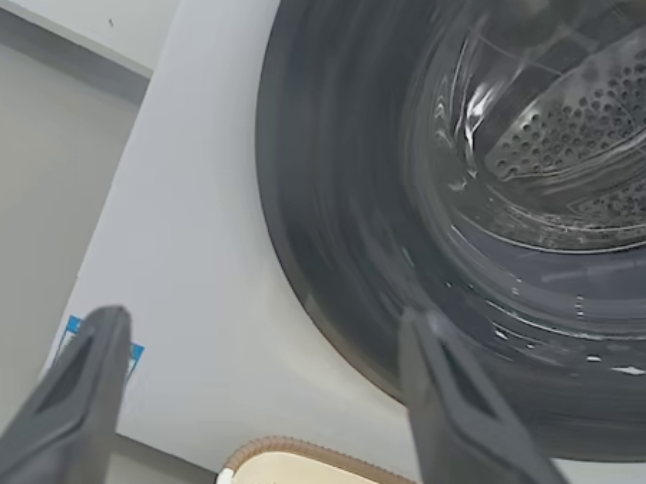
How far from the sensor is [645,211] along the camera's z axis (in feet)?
1.713

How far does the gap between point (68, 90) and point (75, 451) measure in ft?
3.582

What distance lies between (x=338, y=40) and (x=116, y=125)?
75.1 cm

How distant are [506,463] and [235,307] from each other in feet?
1.501

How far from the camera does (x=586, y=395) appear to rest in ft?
1.687

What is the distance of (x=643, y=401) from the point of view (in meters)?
0.513

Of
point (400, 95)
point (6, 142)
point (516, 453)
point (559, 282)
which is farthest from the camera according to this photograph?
point (6, 142)

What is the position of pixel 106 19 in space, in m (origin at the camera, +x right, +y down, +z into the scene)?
(-0.320, -0.330, 1.014)

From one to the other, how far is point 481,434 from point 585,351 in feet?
1.528

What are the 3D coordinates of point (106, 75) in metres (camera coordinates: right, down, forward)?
(-0.367, -0.283, 1.168)

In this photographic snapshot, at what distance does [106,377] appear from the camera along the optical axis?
9.3 centimetres

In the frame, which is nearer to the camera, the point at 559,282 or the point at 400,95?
the point at 400,95

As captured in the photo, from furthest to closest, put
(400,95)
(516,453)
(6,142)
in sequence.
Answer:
(6,142) → (400,95) → (516,453)

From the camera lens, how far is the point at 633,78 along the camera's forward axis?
47.3 cm

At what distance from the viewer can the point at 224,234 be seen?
1.617 feet

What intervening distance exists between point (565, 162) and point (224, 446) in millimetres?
360

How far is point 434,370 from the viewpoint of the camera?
9.2 centimetres

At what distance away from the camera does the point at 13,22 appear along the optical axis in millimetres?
1156

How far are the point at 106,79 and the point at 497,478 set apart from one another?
46.74 inches

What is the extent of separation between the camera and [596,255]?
21.17 inches

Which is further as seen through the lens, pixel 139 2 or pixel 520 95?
pixel 139 2

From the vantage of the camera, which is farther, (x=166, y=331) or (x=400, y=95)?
(x=166, y=331)

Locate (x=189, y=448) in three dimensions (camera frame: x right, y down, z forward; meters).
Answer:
(-0.117, 0.183, 0.617)
